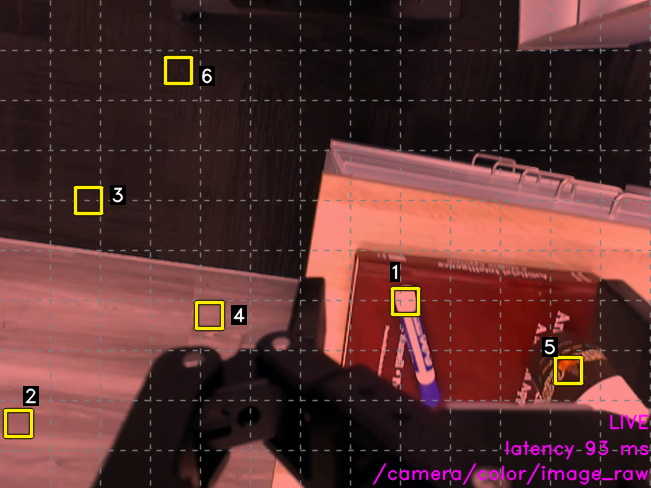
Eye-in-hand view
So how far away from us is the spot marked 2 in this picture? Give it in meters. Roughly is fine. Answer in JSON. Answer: {"estimate_m": 1.5}
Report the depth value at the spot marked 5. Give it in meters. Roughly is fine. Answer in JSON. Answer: {"estimate_m": 0.4}
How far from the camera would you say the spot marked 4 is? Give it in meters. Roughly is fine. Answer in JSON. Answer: {"estimate_m": 1.4}
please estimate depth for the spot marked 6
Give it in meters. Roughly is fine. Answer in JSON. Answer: {"estimate_m": 1.2}
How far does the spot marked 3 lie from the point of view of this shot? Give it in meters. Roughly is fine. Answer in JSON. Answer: {"estimate_m": 1.3}
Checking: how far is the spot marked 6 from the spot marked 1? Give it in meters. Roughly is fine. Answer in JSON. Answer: {"estimate_m": 1.0}
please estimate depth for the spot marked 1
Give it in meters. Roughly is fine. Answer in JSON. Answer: {"estimate_m": 0.4}
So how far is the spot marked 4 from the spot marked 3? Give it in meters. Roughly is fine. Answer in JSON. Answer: {"estimate_m": 0.4}
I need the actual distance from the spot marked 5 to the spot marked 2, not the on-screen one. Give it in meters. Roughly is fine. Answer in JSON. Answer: {"estimate_m": 1.6}
